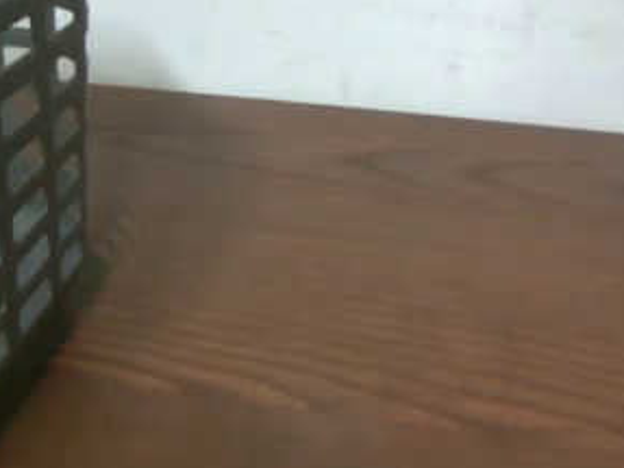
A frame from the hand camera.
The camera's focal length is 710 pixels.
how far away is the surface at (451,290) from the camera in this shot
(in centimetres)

roughly 40.3cm

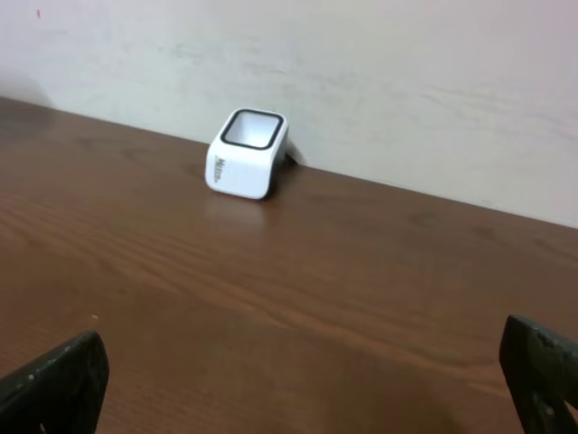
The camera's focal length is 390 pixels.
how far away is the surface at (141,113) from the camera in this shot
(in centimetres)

roughly 69.4cm

